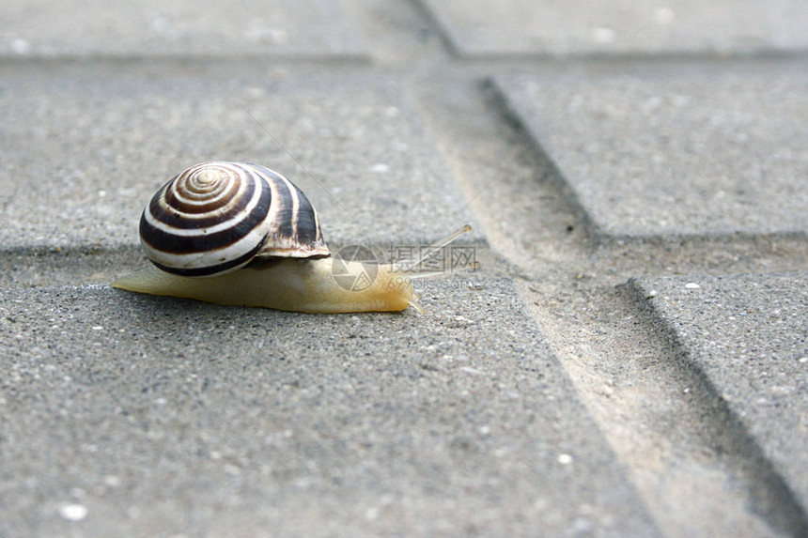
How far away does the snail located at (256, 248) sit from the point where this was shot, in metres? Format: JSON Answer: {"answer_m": 0.156}
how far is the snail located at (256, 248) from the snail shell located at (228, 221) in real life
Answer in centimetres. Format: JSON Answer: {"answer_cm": 0.5}
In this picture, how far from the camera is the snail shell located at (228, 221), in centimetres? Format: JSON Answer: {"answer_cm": 15.4}
